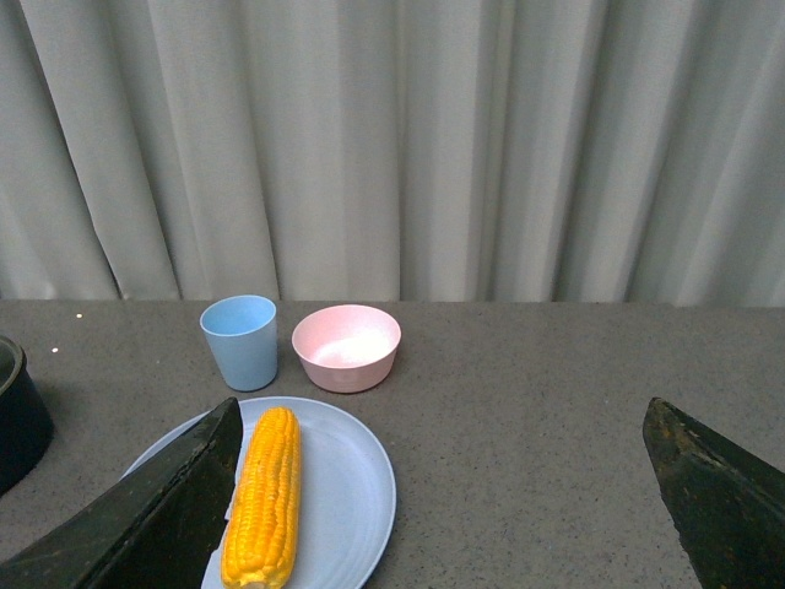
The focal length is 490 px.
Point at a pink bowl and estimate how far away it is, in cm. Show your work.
Pixel: (345, 344)
Edges: (294, 348), (396, 348)
Span in the image = 396 - 294 = 102 px
Physical span ≈ 11.3 cm
Distance = focal length × physical span / span in the image = 490 × 11.3 / 102 = 54.3 cm
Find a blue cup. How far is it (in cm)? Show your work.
Pixel: (249, 313)
Edges: (236, 296), (241, 391)
Span in the image = √((241 - 236)² + (391 - 296)²) = 95 px
Physical span ≈ 10.3 cm
Distance = focal length × physical span / span in the image = 490 × 10.3 / 95 = 53.1 cm
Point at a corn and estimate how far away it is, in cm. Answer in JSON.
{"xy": [260, 546], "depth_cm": 31.7}
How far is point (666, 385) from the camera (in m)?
0.532
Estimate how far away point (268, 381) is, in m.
0.534
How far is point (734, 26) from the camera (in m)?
0.534
